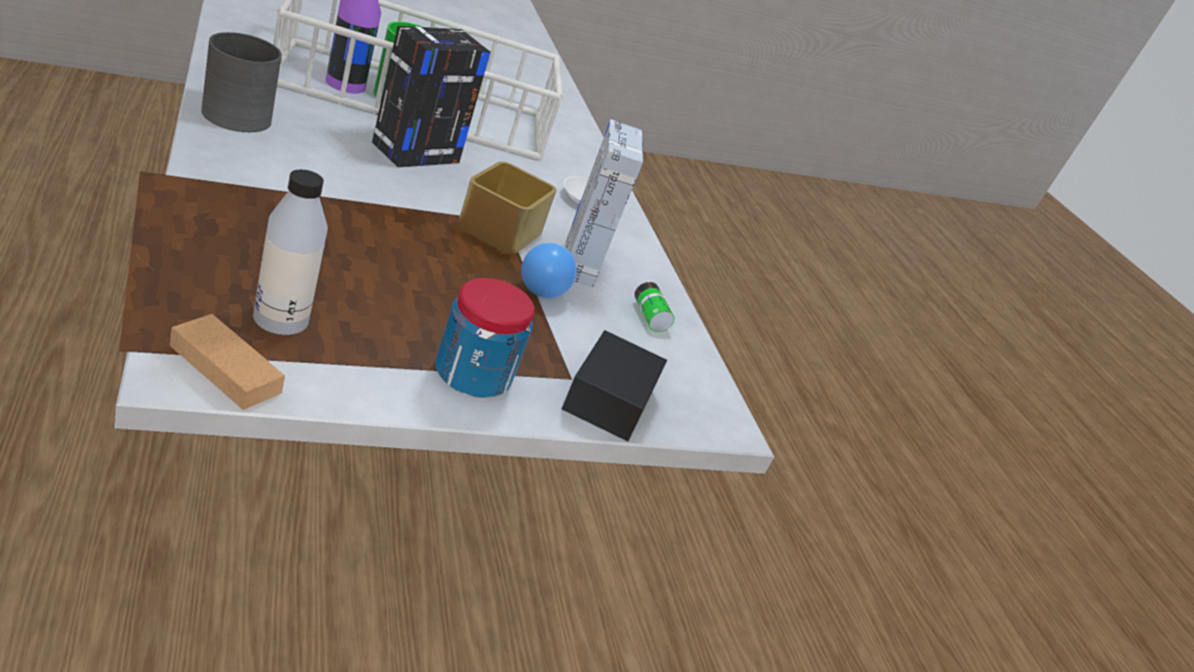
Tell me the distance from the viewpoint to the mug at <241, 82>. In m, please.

1.16 metres

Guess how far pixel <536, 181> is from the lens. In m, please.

1.23 metres

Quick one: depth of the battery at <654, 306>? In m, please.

1.14 metres

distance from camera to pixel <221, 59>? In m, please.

1.15 metres

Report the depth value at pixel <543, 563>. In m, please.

2.04 metres

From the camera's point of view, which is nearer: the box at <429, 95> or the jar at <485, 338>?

the jar

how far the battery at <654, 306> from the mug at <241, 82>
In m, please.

0.58 metres

